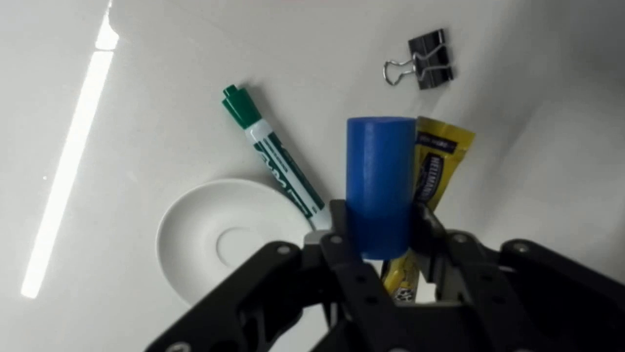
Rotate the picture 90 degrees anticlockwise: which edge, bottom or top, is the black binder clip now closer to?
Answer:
top
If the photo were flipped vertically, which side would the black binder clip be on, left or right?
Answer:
right
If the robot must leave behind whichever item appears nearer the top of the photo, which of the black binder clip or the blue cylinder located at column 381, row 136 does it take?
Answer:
the blue cylinder
